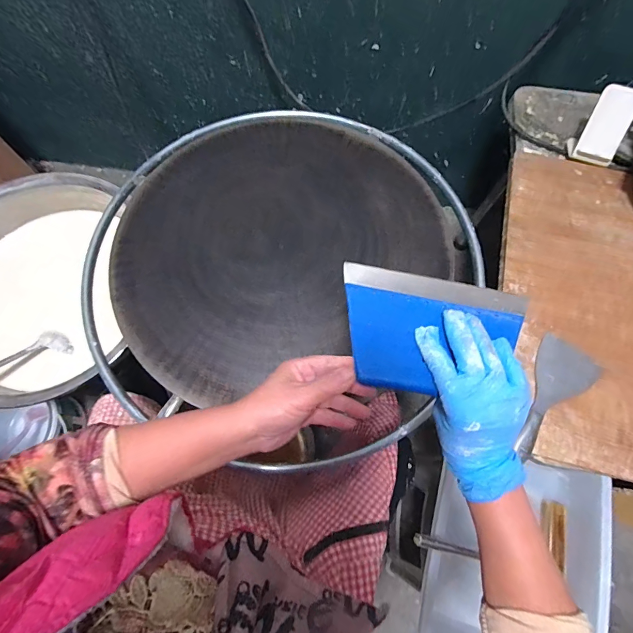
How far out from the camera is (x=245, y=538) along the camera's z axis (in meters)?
0.248

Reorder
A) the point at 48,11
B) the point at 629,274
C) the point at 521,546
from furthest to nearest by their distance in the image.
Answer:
the point at 48,11 > the point at 629,274 > the point at 521,546

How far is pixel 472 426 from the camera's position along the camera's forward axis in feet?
1.055

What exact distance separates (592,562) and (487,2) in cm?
105.9

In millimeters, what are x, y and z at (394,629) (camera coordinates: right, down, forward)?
(196, 802, 922)

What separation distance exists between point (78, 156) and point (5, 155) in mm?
288

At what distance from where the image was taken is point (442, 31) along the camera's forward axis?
2.636 ft

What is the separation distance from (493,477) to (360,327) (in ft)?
0.609

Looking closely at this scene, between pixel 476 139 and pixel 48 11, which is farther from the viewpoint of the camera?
pixel 476 139

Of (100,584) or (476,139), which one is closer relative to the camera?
(100,584)

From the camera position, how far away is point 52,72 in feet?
3.264

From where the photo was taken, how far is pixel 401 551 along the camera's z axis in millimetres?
891

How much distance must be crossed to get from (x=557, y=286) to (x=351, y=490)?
1.589ft

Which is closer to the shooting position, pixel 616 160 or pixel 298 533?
pixel 298 533

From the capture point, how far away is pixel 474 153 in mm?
1116

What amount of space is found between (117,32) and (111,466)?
1.047 m

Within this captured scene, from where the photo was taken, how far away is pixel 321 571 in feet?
1.550

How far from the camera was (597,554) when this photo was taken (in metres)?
0.622

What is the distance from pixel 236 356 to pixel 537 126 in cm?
79.1

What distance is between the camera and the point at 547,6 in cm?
73.6

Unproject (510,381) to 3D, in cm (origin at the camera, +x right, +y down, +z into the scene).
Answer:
(17.6, 6.0, 33.5)

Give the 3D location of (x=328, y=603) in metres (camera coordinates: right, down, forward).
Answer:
(0.008, 0.189, 0.236)

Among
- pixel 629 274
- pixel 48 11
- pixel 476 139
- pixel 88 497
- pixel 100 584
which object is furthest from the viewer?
pixel 476 139
